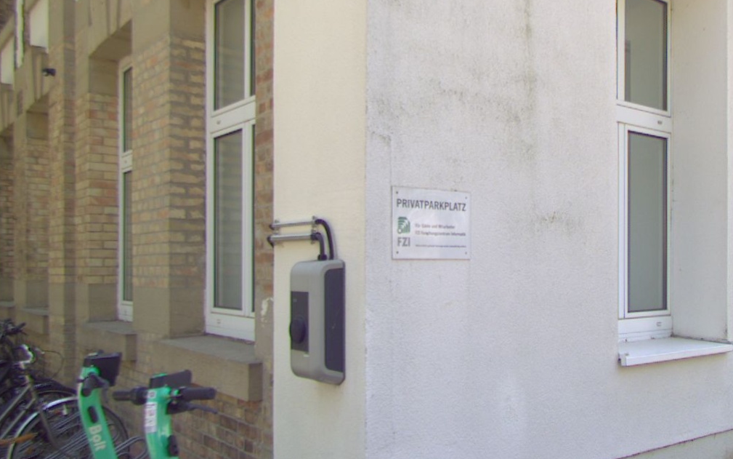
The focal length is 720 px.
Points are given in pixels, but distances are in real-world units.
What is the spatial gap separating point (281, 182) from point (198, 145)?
75.3 inches

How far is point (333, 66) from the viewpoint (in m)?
3.08

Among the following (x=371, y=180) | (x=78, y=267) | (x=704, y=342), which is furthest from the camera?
(x=78, y=267)

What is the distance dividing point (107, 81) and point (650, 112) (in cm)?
482

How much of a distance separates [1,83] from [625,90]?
28.7 feet

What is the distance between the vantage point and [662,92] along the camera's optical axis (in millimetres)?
4761

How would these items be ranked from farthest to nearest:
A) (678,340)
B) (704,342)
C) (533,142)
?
(678,340) > (704,342) > (533,142)

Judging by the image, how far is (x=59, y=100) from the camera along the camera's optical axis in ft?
23.9

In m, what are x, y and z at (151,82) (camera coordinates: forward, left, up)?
(5.36, 1.50, 0.99)

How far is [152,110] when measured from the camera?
5346mm

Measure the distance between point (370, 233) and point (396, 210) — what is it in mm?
145

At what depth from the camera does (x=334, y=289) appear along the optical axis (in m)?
2.87

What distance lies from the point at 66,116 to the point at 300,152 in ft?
15.2

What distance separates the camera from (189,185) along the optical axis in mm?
5105

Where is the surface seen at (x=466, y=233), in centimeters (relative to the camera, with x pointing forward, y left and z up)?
(313, -44, -2)

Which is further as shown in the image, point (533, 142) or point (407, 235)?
point (533, 142)

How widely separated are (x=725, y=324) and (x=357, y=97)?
9.59ft

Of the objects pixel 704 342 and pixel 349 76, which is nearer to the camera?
pixel 349 76

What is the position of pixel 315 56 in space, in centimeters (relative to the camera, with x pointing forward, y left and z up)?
(319, 21, 72)

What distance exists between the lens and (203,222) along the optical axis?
16.8 ft

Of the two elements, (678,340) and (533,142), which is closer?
(533,142)

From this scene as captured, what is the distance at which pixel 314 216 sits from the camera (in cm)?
316

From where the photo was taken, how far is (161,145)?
5.19 m
